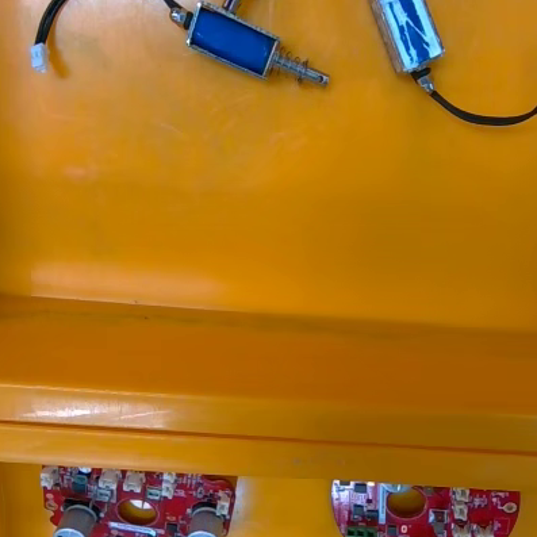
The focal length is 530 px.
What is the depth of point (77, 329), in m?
0.209
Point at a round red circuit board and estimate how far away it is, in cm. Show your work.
Location: (372, 524)
Opposite edges: (337, 523), (509, 534)
Apparent size = √((509 - 337)² + (534 - 523)²) = 172 px
True size ≈ 8.5 cm
Depth = focal length × true size / apparent size = 530 × 8.5 / 172 = 26.2 cm
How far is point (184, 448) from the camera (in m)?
0.182
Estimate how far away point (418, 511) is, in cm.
26.7
